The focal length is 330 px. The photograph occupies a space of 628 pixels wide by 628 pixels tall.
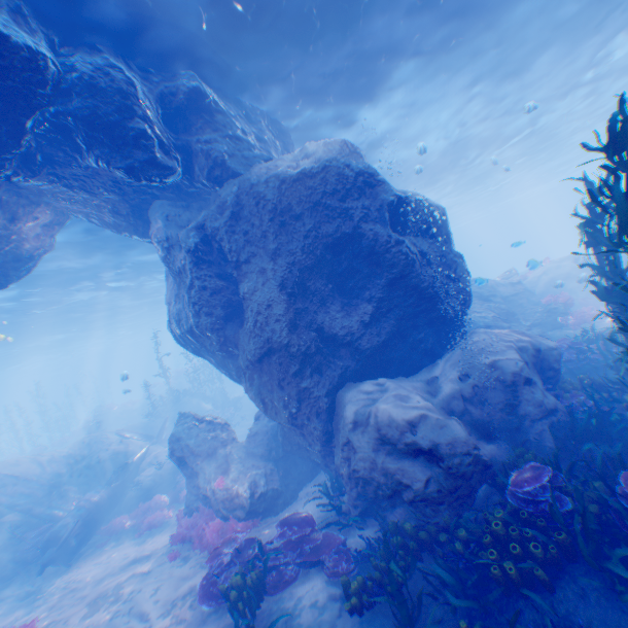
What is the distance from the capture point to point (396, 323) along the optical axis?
31.4ft

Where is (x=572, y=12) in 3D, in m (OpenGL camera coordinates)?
(9.53, 11.07, -12.19)

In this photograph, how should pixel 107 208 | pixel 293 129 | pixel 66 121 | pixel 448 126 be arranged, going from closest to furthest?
1. pixel 66 121
2. pixel 107 208
3. pixel 293 129
4. pixel 448 126

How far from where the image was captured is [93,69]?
702cm

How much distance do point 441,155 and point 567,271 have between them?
11466 mm

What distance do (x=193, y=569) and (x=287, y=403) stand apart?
5165 millimetres

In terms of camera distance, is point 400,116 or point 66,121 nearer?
point 66,121

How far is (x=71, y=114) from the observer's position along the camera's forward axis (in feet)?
23.1

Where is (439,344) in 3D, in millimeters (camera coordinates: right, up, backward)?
(3864, -941, -10165)

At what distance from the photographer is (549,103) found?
20.1m

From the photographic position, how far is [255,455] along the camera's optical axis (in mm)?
11515

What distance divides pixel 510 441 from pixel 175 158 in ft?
34.9

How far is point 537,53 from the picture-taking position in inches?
553

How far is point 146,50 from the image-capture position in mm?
7933

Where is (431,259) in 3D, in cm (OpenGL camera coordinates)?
(336, 154, -940)

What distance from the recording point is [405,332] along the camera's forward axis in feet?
32.1

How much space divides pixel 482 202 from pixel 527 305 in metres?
35.9

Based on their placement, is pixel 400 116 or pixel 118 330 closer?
pixel 400 116

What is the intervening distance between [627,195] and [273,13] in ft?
28.2

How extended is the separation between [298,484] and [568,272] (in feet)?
72.8

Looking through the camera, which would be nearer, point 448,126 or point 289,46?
point 289,46

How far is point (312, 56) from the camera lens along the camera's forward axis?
32.4 feet

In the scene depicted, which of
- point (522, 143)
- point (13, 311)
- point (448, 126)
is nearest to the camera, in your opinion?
point (448, 126)
